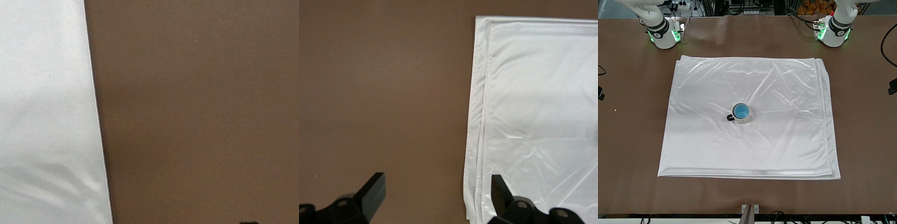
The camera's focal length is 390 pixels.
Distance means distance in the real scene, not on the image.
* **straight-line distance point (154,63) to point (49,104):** 0.167 m
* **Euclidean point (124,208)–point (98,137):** 0.117 m
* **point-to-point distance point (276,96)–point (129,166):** 0.242 m
